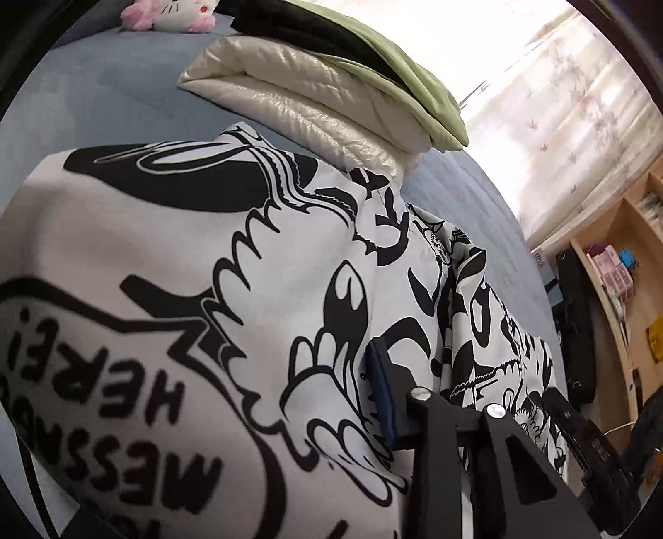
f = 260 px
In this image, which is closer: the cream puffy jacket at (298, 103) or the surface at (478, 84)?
Closer: the cream puffy jacket at (298, 103)
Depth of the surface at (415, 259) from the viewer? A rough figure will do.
Maybe 184 mm.
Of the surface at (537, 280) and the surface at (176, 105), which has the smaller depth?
The surface at (176, 105) sits closer.
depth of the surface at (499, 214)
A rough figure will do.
The camera is 650 mm from the surface at (499, 214).
